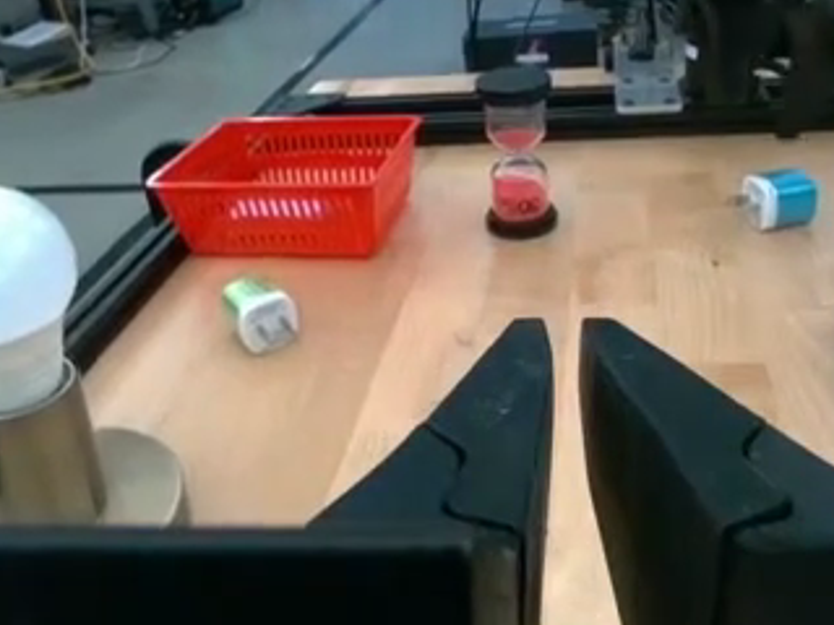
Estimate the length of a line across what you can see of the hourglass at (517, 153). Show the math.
True span: about 10.5 cm
Endpoints: (512, 69), (522, 238)
Span in the image = sqrt((522 - 512)^2 + (238 - 69)^2) = 169 px
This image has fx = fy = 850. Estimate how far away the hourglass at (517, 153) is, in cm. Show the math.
Depth = focal length * true span / span in the image = 850 * 10.5 / 169 = 52.8 cm
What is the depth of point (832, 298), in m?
0.442
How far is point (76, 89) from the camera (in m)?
3.679
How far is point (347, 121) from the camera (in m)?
0.600
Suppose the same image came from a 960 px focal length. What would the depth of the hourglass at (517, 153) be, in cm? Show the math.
Depth = focal length * true span / span in the image = 960 * 10.5 / 169 = 59.6 cm
